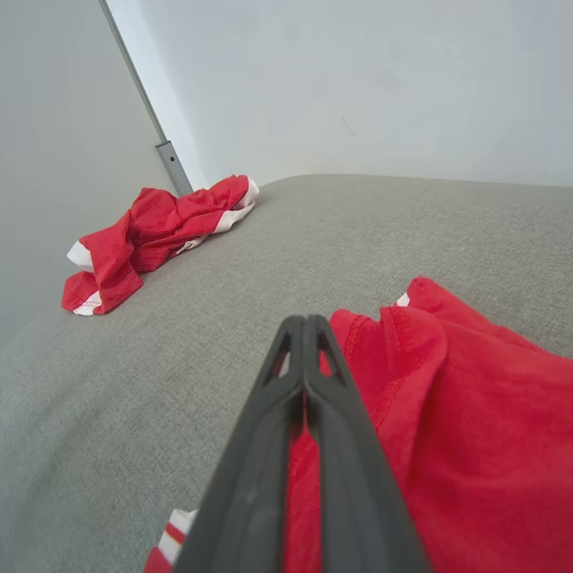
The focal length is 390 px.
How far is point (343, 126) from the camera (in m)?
0.661
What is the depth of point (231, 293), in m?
0.305
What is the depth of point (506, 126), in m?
0.480
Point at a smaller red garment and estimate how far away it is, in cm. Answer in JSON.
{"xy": [165, 225], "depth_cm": 41.1}
